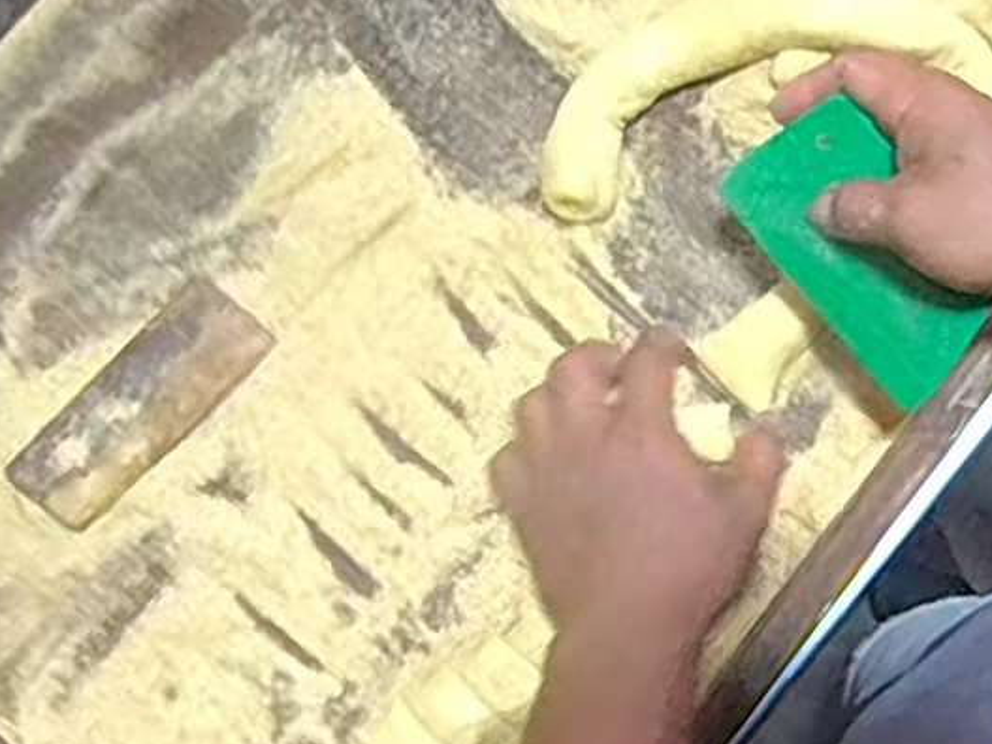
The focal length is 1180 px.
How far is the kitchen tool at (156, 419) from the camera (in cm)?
56.1
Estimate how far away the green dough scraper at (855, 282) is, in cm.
50.2
